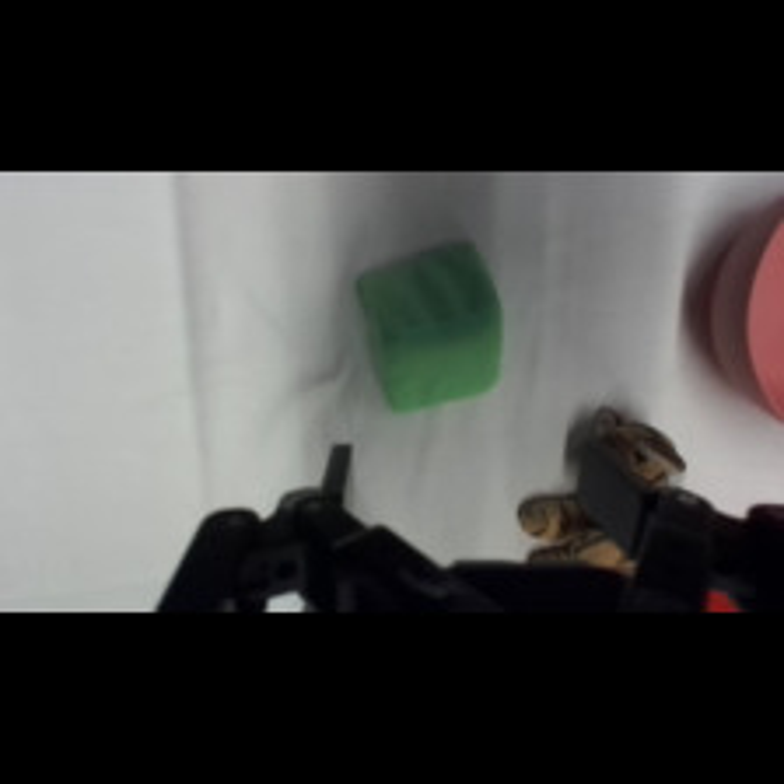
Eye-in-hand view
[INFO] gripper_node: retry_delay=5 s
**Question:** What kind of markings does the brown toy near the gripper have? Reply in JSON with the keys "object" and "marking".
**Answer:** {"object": "brown toy", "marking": "dark stripes"}

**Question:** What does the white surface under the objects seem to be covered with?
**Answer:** It seems to be covered with a white fabric cloth.

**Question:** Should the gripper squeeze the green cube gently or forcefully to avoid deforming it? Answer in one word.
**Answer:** Gently

**Question:** For my lab report, what is the width of the item near 428,327? Use a full sentence.
**Answer:** Width-wise, the item near 428,327 comes in at 3.1 inches.

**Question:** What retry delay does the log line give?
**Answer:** 5 seconds

